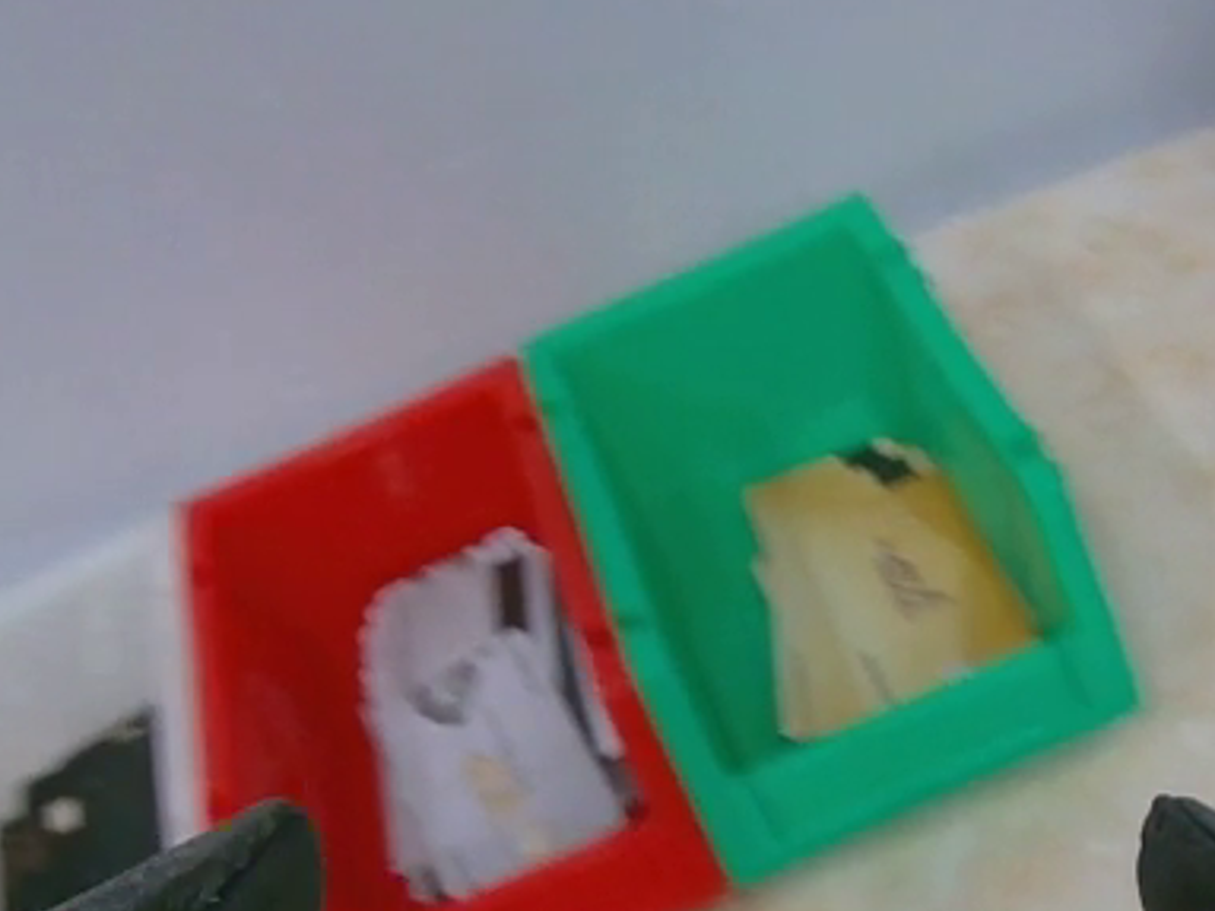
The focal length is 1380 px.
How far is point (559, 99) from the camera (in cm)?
47.2
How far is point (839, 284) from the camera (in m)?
0.441
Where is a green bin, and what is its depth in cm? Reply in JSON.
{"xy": [788, 357], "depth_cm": 45.8}
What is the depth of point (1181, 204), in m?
0.506
